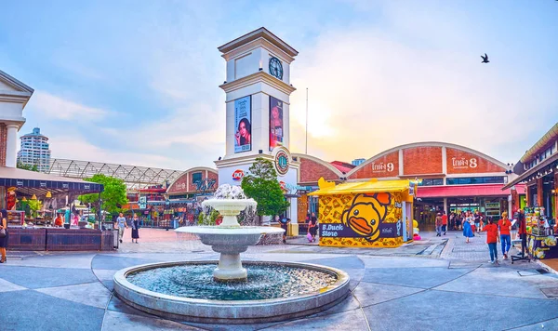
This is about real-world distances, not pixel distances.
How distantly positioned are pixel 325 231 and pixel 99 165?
57108 mm

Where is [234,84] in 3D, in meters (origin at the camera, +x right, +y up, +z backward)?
(-3.71, 6.83, -36.00)

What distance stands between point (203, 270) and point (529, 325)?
8020mm

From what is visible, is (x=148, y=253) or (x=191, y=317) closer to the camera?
(x=191, y=317)

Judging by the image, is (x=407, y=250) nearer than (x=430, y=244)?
Yes

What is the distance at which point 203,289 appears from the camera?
9172 millimetres

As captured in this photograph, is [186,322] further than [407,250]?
No

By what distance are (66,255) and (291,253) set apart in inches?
340

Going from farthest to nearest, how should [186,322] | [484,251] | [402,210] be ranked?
1. [402,210]
2. [484,251]
3. [186,322]

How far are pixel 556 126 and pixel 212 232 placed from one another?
1184 centimetres

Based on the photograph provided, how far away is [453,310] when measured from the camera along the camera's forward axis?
7785mm

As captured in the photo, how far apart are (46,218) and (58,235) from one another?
1560 centimetres

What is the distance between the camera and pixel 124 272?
10.3m

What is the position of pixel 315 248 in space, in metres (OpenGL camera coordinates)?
(1.70, -3.86, -19.88)

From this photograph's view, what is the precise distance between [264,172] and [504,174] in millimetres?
19346

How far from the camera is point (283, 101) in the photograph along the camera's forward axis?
36812mm

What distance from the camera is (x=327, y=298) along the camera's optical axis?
8.13 m

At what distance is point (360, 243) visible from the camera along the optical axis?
19.9 metres

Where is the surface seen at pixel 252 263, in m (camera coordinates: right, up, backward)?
(-0.81, -2.99, -13.07)

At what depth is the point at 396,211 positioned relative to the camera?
19516 millimetres

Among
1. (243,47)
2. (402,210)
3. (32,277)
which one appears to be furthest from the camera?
(243,47)

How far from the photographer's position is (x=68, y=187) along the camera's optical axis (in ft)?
64.4

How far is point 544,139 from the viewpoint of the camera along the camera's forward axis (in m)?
17.1
